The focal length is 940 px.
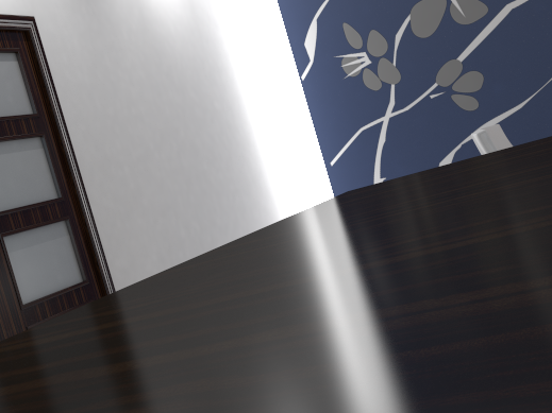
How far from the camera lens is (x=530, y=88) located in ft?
22.8

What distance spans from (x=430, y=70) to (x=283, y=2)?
4.26 ft

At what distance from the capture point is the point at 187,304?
1.86 feet

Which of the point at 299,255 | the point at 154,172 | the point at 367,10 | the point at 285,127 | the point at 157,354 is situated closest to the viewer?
the point at 157,354

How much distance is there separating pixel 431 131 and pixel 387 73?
21.8 inches

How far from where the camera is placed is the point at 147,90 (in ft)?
19.3

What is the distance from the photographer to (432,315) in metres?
0.33

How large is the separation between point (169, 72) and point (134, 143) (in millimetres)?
832

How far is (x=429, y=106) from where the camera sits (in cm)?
724

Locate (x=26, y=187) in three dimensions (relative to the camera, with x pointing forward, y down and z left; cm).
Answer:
(459, -9, 123)

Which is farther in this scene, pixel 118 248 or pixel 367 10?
pixel 367 10

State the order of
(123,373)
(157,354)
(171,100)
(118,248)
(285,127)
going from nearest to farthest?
(123,373)
(157,354)
(118,248)
(171,100)
(285,127)

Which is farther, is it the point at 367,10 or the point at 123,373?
the point at 367,10

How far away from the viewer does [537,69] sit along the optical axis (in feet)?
22.7

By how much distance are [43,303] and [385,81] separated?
3753 millimetres

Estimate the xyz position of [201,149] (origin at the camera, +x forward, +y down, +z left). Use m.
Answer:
(6.36, -0.39, 0.50)

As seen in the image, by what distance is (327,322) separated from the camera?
37 centimetres

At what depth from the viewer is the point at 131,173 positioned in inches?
215

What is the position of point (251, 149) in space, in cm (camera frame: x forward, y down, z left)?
(712, -43, 19)

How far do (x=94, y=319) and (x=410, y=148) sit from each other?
22.4 feet

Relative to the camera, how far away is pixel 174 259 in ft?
18.6

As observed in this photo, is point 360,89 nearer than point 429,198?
No

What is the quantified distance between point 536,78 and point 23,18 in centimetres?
381
